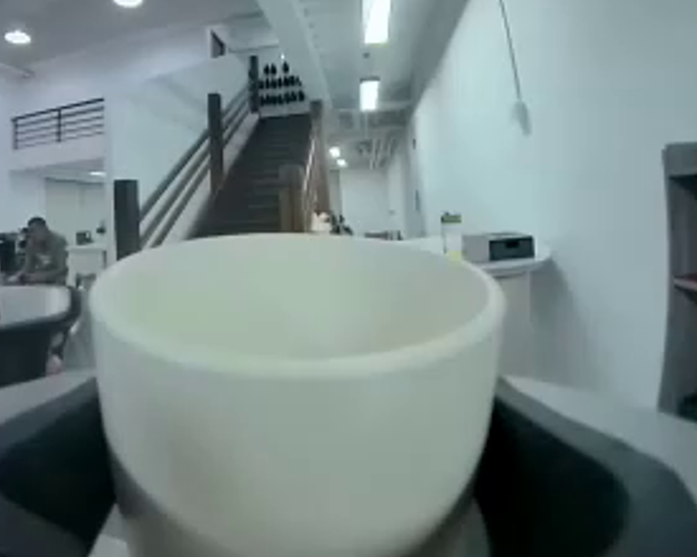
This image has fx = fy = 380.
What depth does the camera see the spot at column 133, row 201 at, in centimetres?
around 263.3 cm

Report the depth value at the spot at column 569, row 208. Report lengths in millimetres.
around 1332 mm

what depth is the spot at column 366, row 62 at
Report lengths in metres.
around 3.733 m

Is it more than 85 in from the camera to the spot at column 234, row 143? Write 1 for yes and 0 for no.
1

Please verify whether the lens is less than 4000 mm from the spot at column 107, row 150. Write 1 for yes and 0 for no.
1

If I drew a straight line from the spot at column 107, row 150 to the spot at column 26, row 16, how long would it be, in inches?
around 240.8 in

